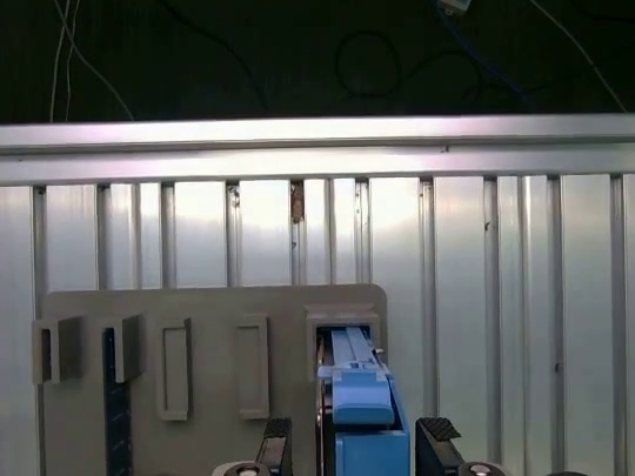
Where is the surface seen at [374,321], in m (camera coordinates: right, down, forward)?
(0.031, 0.045, 0.251)

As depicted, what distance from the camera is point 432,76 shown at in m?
1.109

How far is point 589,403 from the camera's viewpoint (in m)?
0.280

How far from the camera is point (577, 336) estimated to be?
0.925ft

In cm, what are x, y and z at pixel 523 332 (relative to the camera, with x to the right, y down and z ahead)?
(12.8, 5.8, 28.4)

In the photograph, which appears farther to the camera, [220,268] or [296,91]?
[296,91]

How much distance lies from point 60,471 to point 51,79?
1.112m

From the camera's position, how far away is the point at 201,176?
289 millimetres

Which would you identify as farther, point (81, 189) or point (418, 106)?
point (418, 106)

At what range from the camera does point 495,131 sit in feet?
0.938

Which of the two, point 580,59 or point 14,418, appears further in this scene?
point 580,59

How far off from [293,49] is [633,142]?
94.8cm

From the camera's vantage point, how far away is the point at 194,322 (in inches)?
10.87

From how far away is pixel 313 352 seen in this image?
240mm

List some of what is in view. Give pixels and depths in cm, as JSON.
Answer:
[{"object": "disk", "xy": [365, 470], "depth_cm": 12.4}, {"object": "tray", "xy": [213, 312], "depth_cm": 27.6}, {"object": "ribbed aluminium bench", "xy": [541, 324], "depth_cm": 28.2}]

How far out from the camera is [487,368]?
282 millimetres

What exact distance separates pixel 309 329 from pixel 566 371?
0.545 feet

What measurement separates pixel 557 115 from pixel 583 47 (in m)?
1.026
